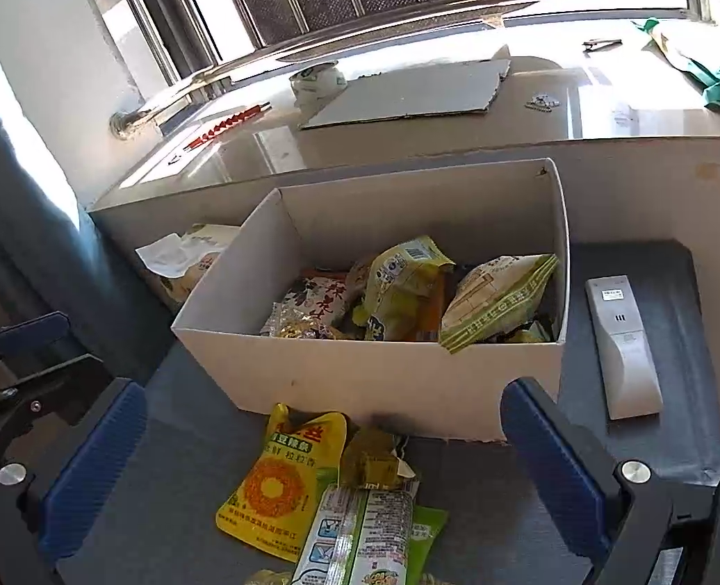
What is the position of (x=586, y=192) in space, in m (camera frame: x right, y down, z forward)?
(0.230, -0.095, 0.379)

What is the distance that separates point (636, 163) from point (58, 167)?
0.808 m

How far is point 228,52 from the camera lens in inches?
34.05

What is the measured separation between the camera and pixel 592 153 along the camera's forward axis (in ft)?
1.145

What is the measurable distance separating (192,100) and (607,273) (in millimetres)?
1061

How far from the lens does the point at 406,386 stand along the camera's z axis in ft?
0.898

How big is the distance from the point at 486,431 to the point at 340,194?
0.267m

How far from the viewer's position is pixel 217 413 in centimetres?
39.9

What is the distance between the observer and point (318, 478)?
309 millimetres

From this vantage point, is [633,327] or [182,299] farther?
[182,299]

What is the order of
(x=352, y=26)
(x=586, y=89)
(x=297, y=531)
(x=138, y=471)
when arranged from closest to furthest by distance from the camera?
(x=297, y=531) < (x=138, y=471) < (x=586, y=89) < (x=352, y=26)

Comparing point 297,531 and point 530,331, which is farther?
point 297,531

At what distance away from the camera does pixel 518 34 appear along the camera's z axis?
26.16 inches

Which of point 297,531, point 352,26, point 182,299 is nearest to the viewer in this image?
point 297,531

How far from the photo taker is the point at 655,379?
0.857 feet

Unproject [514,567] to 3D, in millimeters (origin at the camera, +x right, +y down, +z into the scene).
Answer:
(106, 183, 227)

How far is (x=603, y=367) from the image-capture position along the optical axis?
11.95 inches

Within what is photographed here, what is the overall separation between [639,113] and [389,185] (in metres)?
0.285

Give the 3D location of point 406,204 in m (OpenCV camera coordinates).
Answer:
(0.047, -0.085, 0.411)

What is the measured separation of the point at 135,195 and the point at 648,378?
2.382ft

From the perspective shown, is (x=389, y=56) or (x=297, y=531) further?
(x=389, y=56)

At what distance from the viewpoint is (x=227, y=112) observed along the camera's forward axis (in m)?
0.836

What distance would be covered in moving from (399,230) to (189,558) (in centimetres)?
36.9
